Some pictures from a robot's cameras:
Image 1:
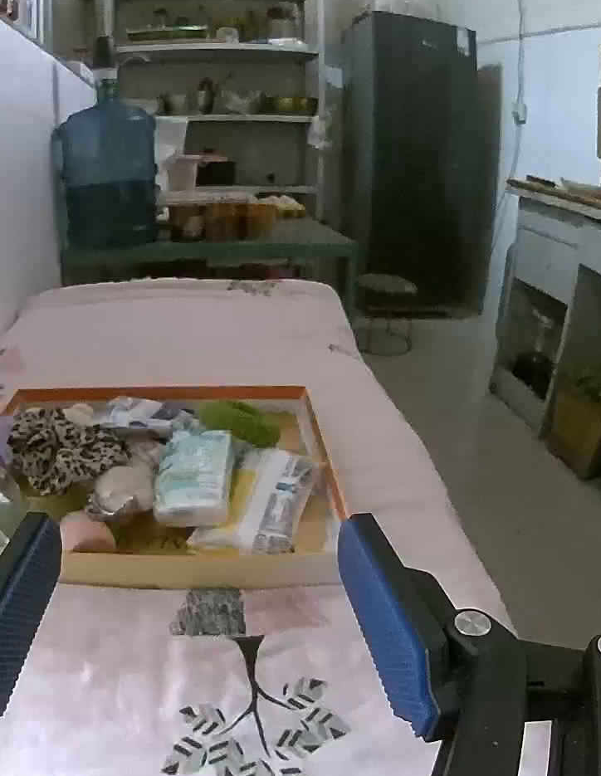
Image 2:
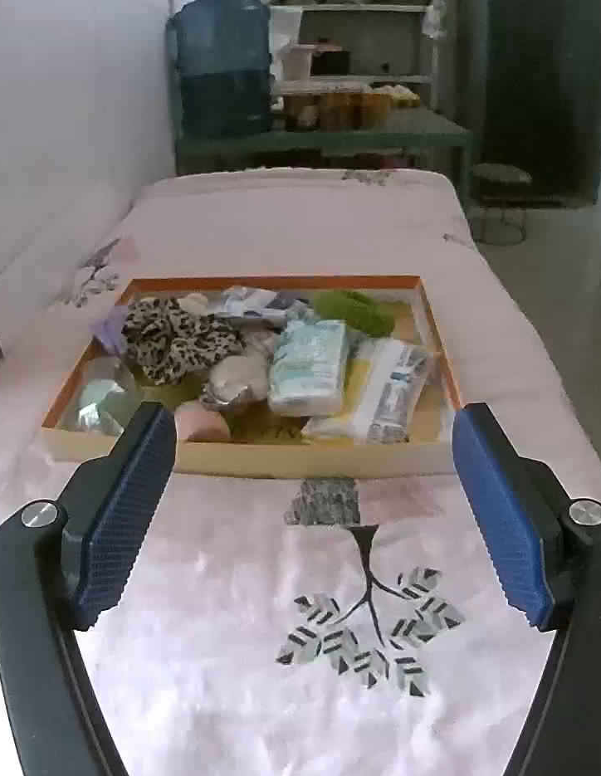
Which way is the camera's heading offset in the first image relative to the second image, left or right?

right

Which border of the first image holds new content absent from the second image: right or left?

right

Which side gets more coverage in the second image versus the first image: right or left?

left

